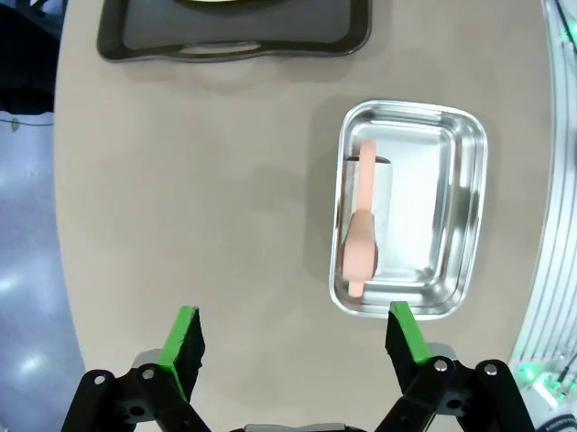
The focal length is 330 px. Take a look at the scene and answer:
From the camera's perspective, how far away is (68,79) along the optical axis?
326mm

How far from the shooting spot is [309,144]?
1.026ft

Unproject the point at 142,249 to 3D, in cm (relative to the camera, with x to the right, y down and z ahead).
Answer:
(-16.6, 3.8, 35.3)

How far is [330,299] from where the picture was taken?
339 millimetres

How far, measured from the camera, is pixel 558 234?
1.419ft

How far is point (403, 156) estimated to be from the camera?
304 millimetres

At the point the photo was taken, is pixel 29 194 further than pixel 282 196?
Yes

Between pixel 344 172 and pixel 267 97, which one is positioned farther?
pixel 267 97

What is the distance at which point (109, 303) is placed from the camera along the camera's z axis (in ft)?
1.23

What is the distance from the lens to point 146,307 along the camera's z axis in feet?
1.21

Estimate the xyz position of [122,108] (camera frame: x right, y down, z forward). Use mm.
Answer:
(-185, -120, 325)

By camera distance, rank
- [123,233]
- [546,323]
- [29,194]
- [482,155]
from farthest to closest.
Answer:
[29,194]
[546,323]
[123,233]
[482,155]

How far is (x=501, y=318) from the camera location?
0.32 m

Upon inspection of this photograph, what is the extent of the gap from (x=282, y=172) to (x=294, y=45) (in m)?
0.12

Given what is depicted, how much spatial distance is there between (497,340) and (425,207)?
199 millimetres

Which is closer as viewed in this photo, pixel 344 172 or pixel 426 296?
pixel 344 172

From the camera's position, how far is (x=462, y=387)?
85 mm

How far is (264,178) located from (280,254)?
0.08 metres

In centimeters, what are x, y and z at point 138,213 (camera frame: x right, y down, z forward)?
(-16.7, -0.3, 34.6)

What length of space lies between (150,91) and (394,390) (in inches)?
17.48

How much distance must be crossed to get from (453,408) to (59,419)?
8.999 ft

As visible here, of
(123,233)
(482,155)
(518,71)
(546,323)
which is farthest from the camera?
(546,323)

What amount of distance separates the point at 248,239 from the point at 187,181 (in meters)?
0.09
